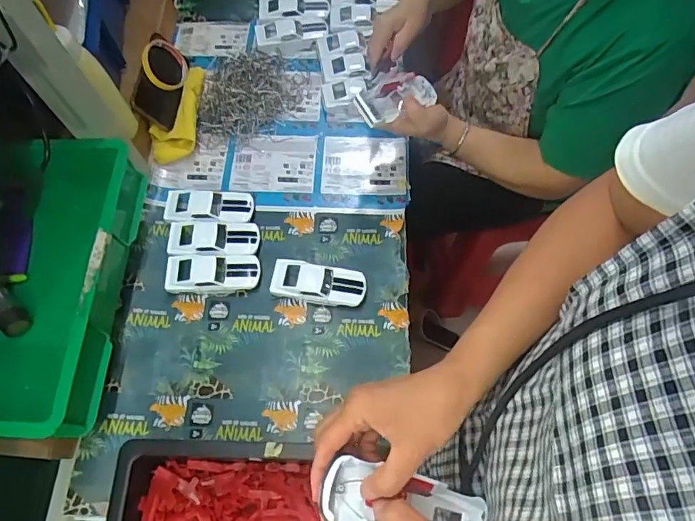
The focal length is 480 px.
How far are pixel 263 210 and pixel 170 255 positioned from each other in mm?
152

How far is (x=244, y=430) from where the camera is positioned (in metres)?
0.61

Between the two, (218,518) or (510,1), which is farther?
(510,1)

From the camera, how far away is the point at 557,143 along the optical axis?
67.5 cm

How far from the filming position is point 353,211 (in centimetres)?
74.3

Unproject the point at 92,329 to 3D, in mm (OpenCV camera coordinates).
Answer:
(-293, 80, 554)

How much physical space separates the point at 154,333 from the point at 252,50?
50.9cm

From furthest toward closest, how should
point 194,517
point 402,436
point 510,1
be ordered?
point 510,1 → point 194,517 → point 402,436

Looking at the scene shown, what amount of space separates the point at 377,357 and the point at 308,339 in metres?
0.10

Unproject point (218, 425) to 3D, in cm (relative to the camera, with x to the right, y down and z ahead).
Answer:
(-16.5, 21.1, 61.8)

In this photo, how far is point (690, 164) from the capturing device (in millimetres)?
257

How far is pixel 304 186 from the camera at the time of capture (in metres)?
0.76

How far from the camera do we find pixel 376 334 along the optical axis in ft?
2.18

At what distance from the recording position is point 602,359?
21.8cm

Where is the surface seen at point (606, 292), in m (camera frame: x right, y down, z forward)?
(0.126, 0.015, 0.236)

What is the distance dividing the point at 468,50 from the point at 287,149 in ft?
1.12

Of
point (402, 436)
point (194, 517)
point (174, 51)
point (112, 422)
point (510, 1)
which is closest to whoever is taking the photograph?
point (402, 436)

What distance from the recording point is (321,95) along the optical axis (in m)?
0.82

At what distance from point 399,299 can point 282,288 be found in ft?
0.54

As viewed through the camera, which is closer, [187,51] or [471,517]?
[471,517]

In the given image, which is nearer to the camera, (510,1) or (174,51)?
(510,1)

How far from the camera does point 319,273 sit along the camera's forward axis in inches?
26.65

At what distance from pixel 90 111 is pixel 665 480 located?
65.1cm
